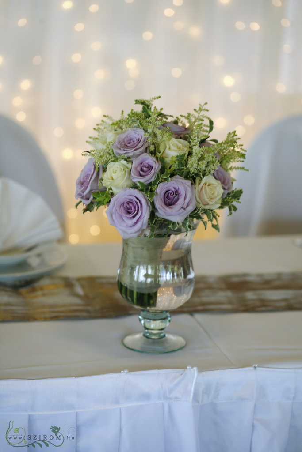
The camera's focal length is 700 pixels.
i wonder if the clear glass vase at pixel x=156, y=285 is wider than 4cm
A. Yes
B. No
A

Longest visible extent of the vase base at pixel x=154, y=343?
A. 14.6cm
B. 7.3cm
B

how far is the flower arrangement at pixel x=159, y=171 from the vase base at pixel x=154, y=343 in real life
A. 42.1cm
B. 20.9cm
B

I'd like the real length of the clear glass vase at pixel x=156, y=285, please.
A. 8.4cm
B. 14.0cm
B

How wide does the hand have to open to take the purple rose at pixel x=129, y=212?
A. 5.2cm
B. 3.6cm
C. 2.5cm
A

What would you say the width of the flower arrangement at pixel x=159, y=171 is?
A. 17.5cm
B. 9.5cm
A

